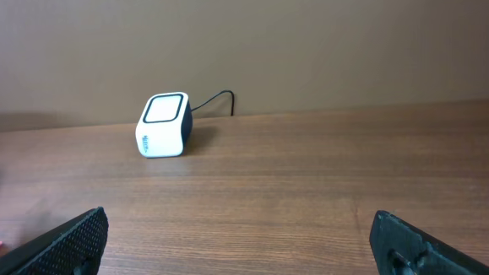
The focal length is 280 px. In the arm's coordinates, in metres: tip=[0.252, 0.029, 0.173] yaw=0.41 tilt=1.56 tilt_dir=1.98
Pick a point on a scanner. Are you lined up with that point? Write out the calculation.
Scanner: pixel (165, 125)
Going straight down, the gripper lands: below the picture
Error right in the picture ≈ -0.155 m
Error up in the picture ≈ 0.379 m
Picture right, in the arm's axes = (cos(yaw), sin(yaw)) = (cos(0.41), sin(0.41)) = (0.917, 0.399)
Picture up, in the arm's axes = (-sin(yaw), cos(yaw)) = (-0.399, 0.917)
Move = error right × picture right + error up × picture up = -0.155 × (0.917, 0.399) + 0.379 × (-0.399, 0.917) = (-0.293, 0.286) m
Goal = tip + move = (0.252, 0.029) + (-0.293, 0.286) = (-0.041, 0.315) m
Distance to move = √((-0.293)² + 0.286²) = 0.409 m
Lined up (within 0.02 m)? 0.409 ≥ 0.02, so no
